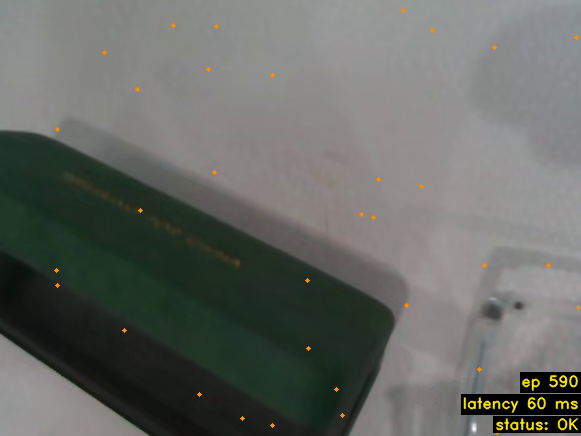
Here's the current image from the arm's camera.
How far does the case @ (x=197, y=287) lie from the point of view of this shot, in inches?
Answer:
6.1 in
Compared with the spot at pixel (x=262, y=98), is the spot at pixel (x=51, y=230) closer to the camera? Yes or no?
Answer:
yes
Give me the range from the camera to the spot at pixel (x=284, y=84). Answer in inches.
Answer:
9.0 in
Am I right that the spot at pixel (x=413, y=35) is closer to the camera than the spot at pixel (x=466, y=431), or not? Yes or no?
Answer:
no
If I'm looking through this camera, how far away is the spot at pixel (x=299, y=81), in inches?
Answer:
9.0 in
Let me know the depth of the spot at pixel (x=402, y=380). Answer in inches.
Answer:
7.8 in
